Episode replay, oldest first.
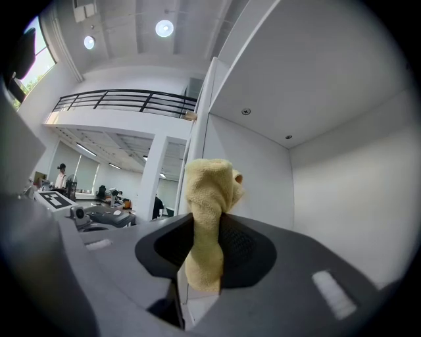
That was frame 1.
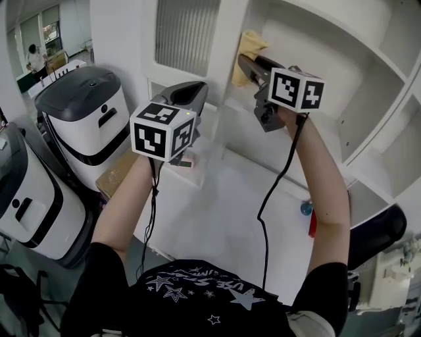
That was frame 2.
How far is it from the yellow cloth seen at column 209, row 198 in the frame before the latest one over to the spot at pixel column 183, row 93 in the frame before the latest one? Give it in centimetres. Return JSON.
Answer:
{"estimate_cm": 290.6}
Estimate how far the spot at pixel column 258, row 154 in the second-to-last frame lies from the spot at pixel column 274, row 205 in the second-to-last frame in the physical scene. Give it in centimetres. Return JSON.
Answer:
{"estimate_cm": 10.7}
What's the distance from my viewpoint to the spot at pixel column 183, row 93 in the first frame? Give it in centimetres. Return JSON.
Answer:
{"estimate_cm": 219.5}
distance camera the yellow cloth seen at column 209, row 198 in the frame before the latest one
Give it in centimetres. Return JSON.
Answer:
{"estimate_cm": 9.3}
